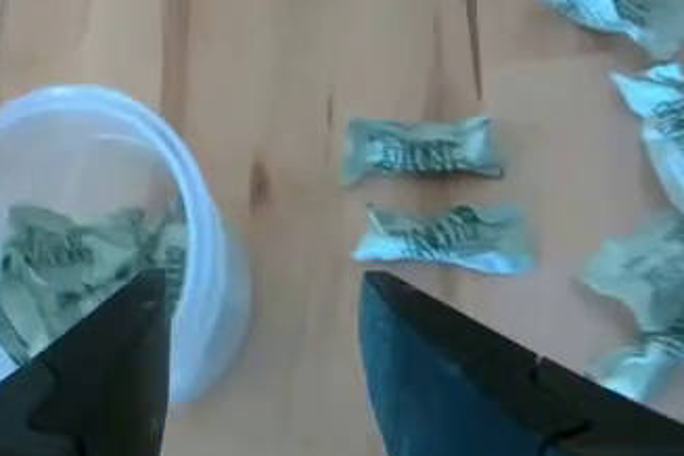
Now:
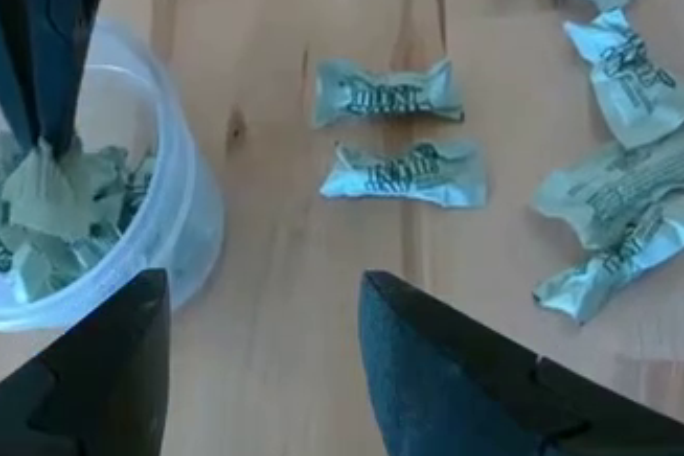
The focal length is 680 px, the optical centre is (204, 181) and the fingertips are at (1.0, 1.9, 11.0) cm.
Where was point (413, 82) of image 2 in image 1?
[448, 137]
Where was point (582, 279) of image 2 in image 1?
[641, 362]
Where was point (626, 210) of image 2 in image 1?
out of view
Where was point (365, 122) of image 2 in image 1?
[397, 180]
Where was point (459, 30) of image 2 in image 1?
[495, 79]
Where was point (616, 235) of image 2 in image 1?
[676, 313]
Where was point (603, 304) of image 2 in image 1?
[664, 389]
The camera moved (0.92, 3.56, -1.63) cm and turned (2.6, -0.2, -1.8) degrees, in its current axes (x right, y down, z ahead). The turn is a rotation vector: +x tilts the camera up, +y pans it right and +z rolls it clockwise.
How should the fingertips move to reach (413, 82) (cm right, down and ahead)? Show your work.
Same point in image 1: (448, 137)
Lens distortion: small
Without the rotation = (448, 137) rotated by (-2.6, 0.2, 1.8) degrees = (451, 176)
Parallax in y = 176 - 82 = 94 px
Pixels from centre = 176 - 181 = -5 px
Depth = (focal length * move down - pixels from centre * move ahead) / parallax = (680 * 3.56 - (-5) * (-1.63)) / 94 = (2420.8 - 8.15) / 94 = 2412.65 / 94 = 25.7 cm
Right of the camera = (x - centre x) * depth / focal length = (413 - 204) * 25.7 / 680 = 7.9 cm
Down from the camera = (y - centre y) * depth / focal length = (82 - 181) * 25.7 / 680 = -3.7 cm
From the fingertips = (right, down, depth) - fingertips = (7.9, -3.7, 25.7) - (1.0, 1.9, 11.0) = (6.9, -5.6, 14.7) cm
Would closing now pinch that exact spot? no
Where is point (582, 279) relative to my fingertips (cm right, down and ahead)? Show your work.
Same point in image 1: (641, 362)
Lens distortion: small
Without the rotation = (641, 362) rotated by (-2.6, 0.2, 1.8) degrees = (644, 410)
Parallax in y = 410 - 279 = 131 px
Pixels from centre = 410 - 181 = 229 px
Depth = (focal length * move down - pixels from centre * move ahead) / parallax = (680 * 3.56 - 229 * (-1.63)) / 131 = (2420.8 - (-373.27)) / 131 = 2794.07 / 131 = 21.3 cm
Right of the camera: about 12.0 cm
Down from the camera: about 3.1 cm
From the fingertips = (right, down, depth) - fingertips = (12.0, 3.1, 21.3) - (1.0, 1.9, 11.0) = (11.0, 1.2, 10.3) cm
Would closing now pinch that exact spot? no
